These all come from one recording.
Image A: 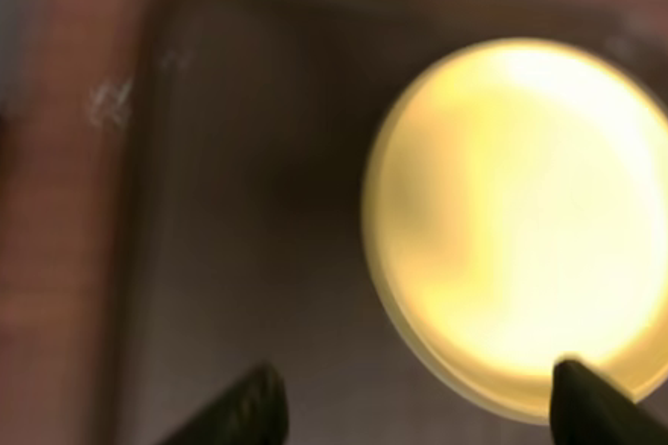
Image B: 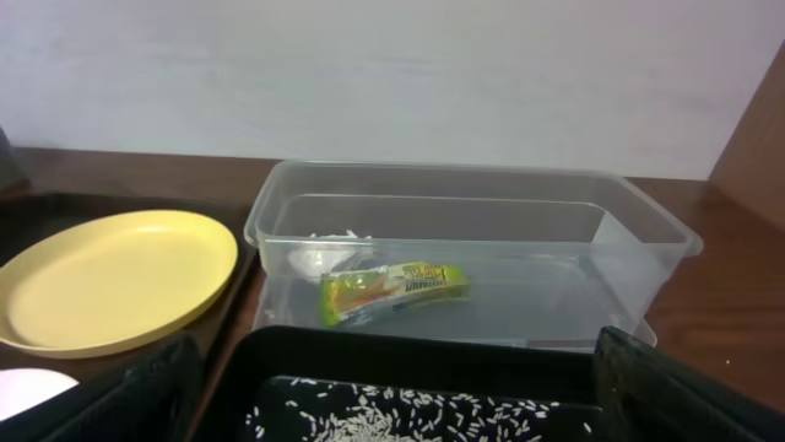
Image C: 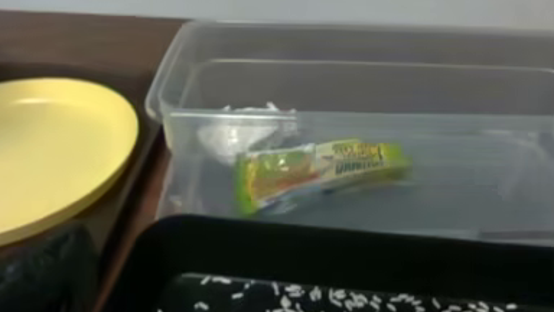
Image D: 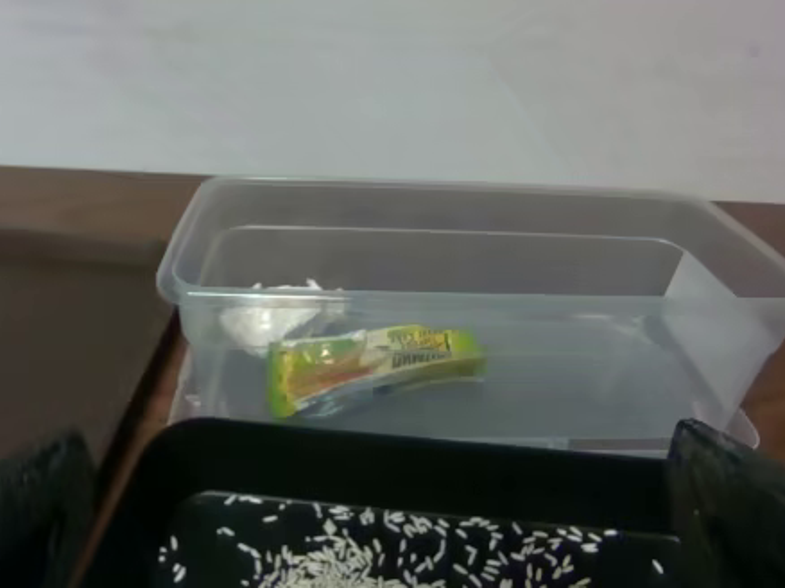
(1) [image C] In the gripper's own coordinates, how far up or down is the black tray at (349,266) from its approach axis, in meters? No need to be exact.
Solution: Viewed through the wrist-mounted camera, the black tray at (349,266) is displaced vertically from the gripper's boresight by 0.13 m down.
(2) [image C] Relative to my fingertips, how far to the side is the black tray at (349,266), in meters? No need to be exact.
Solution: Measured left/right from the fingertips, the black tray at (349,266) sits 0.02 m to the right.
